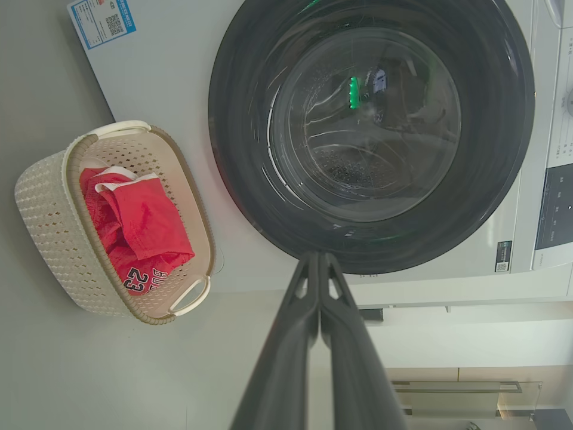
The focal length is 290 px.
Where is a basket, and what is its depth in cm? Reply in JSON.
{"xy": [43, 189], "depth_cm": 29.1}
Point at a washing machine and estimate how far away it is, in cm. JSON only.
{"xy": [417, 144], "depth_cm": 46.3}
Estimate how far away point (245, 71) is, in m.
0.403
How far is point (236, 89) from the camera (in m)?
0.411
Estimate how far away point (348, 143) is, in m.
0.489
